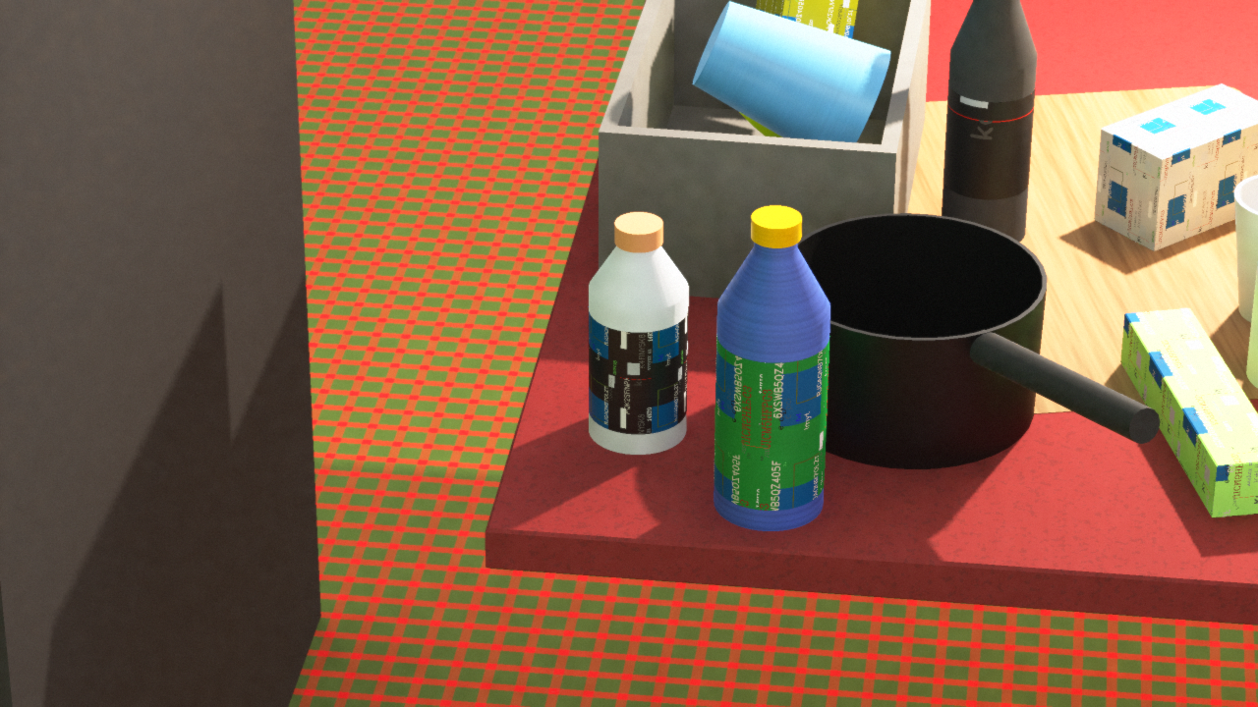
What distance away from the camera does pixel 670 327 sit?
224.1 cm

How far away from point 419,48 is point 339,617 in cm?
124.8

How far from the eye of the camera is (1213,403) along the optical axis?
2.262 metres

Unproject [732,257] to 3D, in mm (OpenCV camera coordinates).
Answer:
(70, -65, 2440)

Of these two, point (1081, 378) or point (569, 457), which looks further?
point (569, 457)

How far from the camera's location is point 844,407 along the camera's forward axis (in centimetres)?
225.5

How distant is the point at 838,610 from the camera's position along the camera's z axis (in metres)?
3.341

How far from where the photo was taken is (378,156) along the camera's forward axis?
4153 mm

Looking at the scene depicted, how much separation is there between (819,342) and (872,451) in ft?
0.450

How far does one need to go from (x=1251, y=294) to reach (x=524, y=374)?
1.404 m

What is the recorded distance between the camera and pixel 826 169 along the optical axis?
7.862 feet

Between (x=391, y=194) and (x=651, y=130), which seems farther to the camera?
(x=391, y=194)

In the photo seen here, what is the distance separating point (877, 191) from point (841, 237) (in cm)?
6.1

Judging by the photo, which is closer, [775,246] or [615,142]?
[775,246]

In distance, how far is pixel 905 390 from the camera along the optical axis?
7.330 ft

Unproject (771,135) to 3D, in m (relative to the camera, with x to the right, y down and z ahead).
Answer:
(0.099, -0.151, 2.499)

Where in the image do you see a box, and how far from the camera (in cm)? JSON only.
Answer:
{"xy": [1176, 167], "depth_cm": 249.6}

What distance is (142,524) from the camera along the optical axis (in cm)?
261.5
